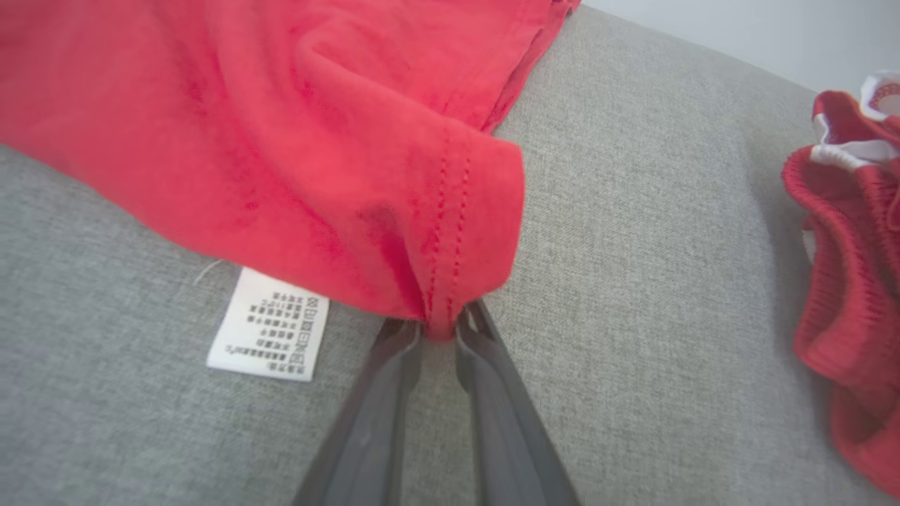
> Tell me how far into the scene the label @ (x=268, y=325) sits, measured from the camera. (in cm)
Around 9.3 cm.
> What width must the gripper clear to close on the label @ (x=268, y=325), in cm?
My estimate is 2.7 cm.
